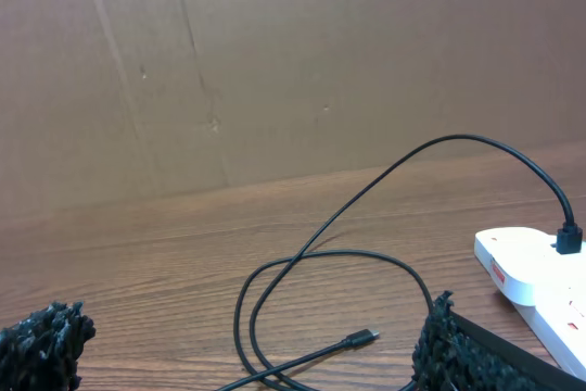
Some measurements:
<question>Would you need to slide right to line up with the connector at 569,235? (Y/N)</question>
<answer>Y</answer>
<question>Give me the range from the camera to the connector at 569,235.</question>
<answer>around 256 mm</answer>
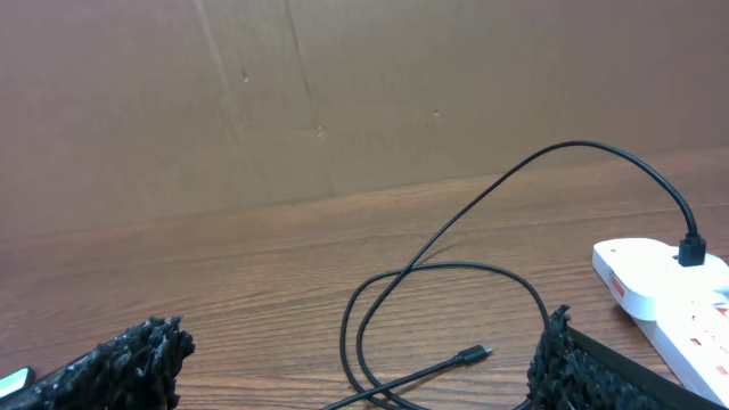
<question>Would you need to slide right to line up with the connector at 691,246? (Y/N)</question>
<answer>Y</answer>
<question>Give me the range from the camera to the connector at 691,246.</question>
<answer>around 257 mm</answer>
